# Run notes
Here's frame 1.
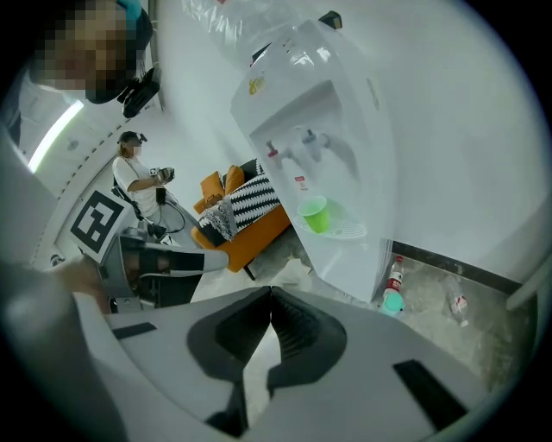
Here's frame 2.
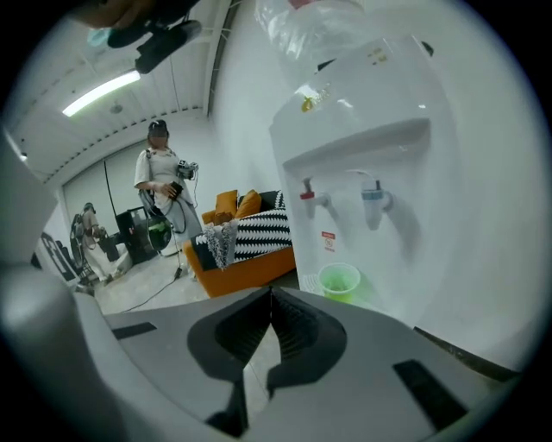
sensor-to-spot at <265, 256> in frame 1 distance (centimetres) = 103.9
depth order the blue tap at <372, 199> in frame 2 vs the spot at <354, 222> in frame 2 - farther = spot at <354, 222> in frame 2
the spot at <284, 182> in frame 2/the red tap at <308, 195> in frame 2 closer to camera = red tap at <308, 195> in frame 2
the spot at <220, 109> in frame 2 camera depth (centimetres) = 156.1
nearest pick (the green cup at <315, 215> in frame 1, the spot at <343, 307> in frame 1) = spot at <343, 307> in frame 1
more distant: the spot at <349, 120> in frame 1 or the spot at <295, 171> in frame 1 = spot at <295, 171> in frame 1
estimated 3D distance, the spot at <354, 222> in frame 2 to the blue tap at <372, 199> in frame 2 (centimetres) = 8.4
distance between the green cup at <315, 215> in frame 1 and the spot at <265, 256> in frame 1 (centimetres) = 82.6
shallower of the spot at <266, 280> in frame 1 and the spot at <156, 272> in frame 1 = spot at <156, 272> in frame 1
